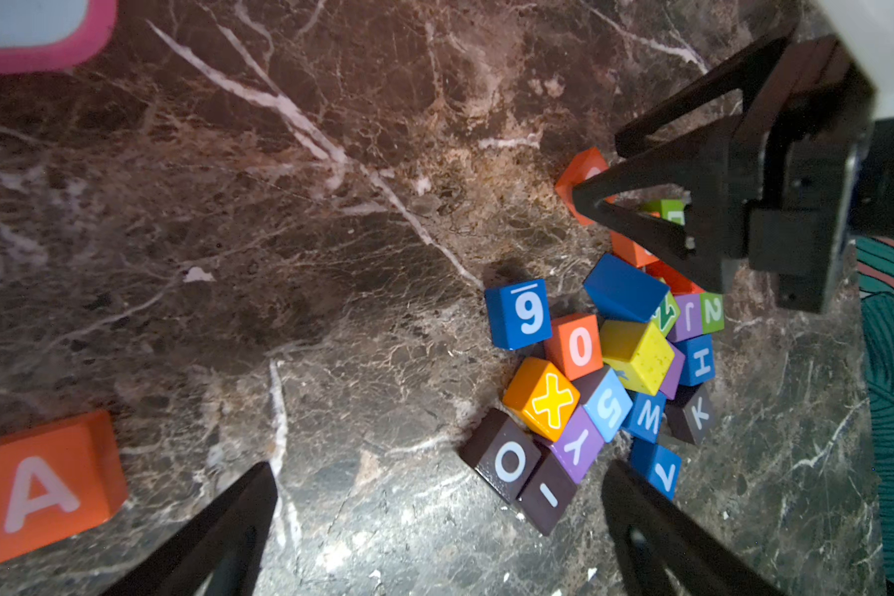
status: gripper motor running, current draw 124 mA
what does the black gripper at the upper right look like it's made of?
probably plastic

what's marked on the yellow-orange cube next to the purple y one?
it has a white-outlined x on it.

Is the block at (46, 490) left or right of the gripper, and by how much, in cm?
11.5 cm left

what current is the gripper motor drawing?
the gripper motor is drawing 124 mA.

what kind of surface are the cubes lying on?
a dark marble-look surface

